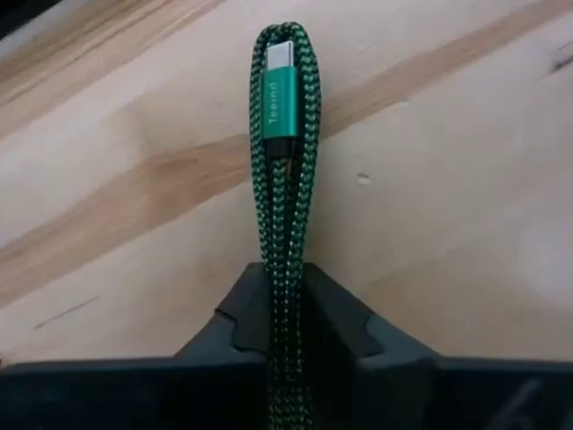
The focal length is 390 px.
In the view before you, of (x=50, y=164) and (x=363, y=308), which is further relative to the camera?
(x=50, y=164)

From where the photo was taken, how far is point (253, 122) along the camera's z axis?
4.04 inches

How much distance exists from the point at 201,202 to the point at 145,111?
36 millimetres

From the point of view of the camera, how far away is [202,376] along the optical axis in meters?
0.036

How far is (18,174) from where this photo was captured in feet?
0.416

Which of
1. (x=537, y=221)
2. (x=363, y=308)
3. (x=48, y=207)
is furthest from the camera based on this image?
(x=48, y=207)

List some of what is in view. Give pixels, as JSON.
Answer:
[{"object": "green USB-C cable", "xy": [283, 155]}]

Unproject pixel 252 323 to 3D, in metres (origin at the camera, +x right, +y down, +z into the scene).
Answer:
(-0.006, 0.020, 0.071)

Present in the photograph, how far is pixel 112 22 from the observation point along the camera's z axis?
127mm

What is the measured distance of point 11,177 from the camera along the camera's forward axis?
5.01 inches

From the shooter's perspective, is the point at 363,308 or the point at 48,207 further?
the point at 48,207

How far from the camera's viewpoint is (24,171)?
12.6 centimetres

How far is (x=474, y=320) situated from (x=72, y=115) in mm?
137

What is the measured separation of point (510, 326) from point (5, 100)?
17.3cm

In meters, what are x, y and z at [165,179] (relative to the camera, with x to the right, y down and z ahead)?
(-0.038, -0.011, 0.118)

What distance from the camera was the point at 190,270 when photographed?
114mm

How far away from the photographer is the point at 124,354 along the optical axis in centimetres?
11.4
